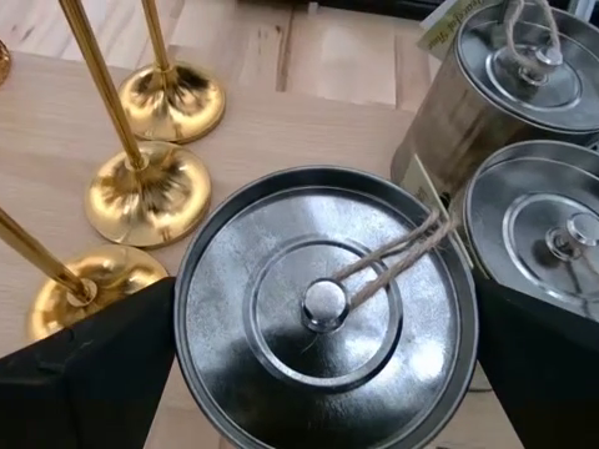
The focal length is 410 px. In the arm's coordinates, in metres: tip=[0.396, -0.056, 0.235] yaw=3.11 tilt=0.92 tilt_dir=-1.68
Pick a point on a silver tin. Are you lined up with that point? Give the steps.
Silver tin: at (301, 386)
Going straight down, the gripper lands at: (326, 298)
Offset right in the image ≈ -0.007 m
Offset up in the image ≈ -0.023 m
Image right, in the arm's axes = (cos(yaw), sin(yaw)) = (cos(3.11), sin(3.11)) = (-1.000, 0.032)
Image up, in the arm's axes = (-sin(yaw), cos(yaw)) = (-0.032, -1.000)
Move = offset right × image right + offset up × image up = -0.007 × (-1.000, 0.032) + (-0.023) × (-0.032, -1.000) = (0.008, 0.023) m
New position = tip + move = (0.396, -0.056) + (0.008, 0.023) = (0.404, -0.033) m
Length of the move = √(0.008² + 0.023²) = 0.024 m
Lined up (within 0.02 m)? 0.024 ≥ 0.02, so no
